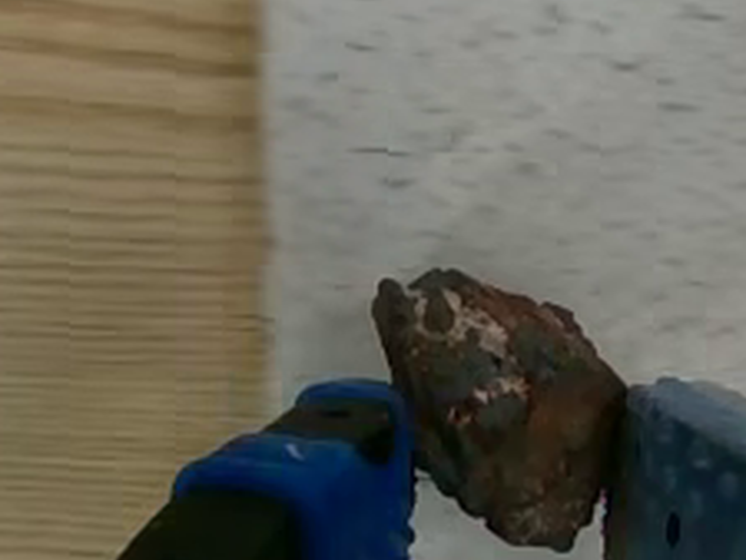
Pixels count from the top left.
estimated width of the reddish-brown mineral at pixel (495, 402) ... 0.9 inches
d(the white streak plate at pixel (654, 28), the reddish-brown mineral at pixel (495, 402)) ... 1.5 inches
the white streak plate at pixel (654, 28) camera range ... 4.2 inches
